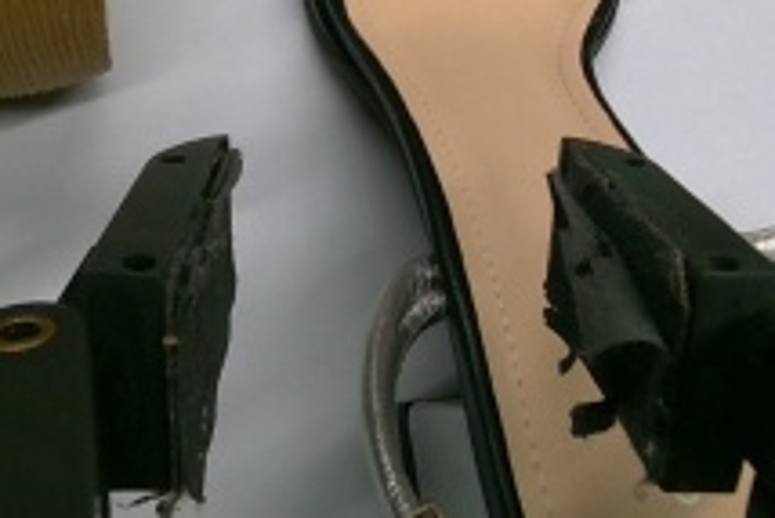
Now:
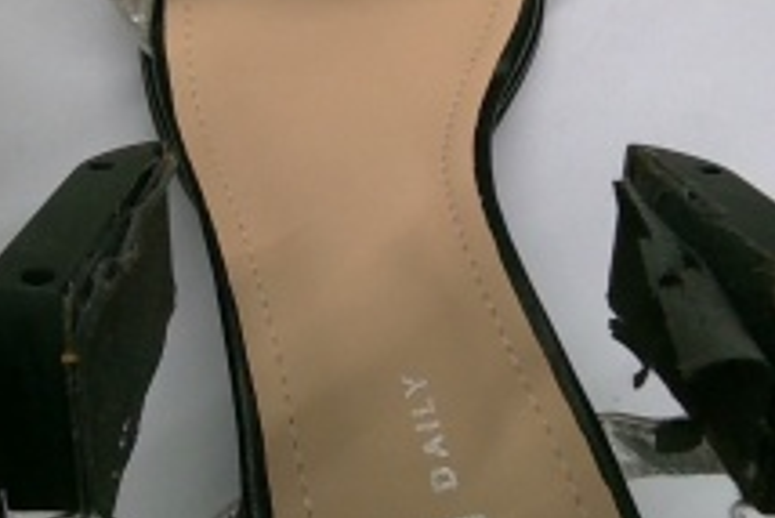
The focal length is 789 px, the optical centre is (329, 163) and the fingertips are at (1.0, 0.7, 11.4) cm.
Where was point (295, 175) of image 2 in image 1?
[447, 64]
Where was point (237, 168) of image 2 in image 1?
[406, 57]
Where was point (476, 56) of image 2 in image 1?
[574, 10]
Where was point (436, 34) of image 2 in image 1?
out of view
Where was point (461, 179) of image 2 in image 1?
[581, 91]
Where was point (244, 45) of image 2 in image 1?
out of view
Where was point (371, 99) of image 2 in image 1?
[497, 27]
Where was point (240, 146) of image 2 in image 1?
[401, 41]
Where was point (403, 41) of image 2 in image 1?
out of view
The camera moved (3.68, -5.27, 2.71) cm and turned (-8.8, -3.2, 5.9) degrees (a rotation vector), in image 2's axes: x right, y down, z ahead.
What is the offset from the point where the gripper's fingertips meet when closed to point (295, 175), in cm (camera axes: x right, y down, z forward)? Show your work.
Same point in image 1: (447, 64)
Lens distortion: small
Corrected for the turn = (447, 64) rotated by (8.8, 3.2, -5.9) degrees = (479, -79)
Disparity in y = -79 - 175 = -254 px
Pixels from centre = -79 - 163 = -242 px
Depth = (focal length * move down - pixels from centre * move ahead) / disparity = (789 * (-5.27) - (-242) * 2.71) / (-254) = (-4158.03 - (-655.82)) / (-254) = -3502.21 / (-254) = 13.8 cm
Right of the camera = (x - centre x) * depth / focal length = (295 - 329) * 13.8 / 789 = -0.6 cm
Down from the camera = (y - centre y) * depth / focal length = (175 - 163) * 13.8 / 789 = 0.2 cm
Offset = (right, down, depth) - fingertips = (-0.6, 0.2, 13.8) - (1.0, 0.7, 11.4) = (-1.6, -0.5, 2.4) cm
Would closing now pinch that exact spot? no
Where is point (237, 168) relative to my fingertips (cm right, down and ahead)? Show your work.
Same point in image 1: (406, 57)
Lens distortion: small
Corrected for the turn = (406, 57) rotated by (8.8, 3.2, -5.9) degrees = (436, -81)
Disparity in y = -81 - 168 = -249 px
Pixels from centre = -81 - 163 = -244 px
Depth = (focal length * move down - pixels from centre * move ahead) / disparity = (789 * (-5.27) - (-244) * 2.71) / (-249) = (-4158.03 - (-661.24)) / (-249) = -3496.79 / (-249) = 14.0 cm
Right of the camera = (x - centre x) * depth / focal length = (237 - 329) * 14.0 / 789 = -1.6 cm
Down from the camera = (y - centre y) * depth / focal length = (168 - 163) * 14.0 / 789 = 0.1 cm
Offset = (right, down, depth) - fingertips = (-1.6, 0.1, 14.0) - (1.0, 0.7, 11.4) = (-2.6, -0.6, 2.6) cm
Would closing now pinch that exact spot? no
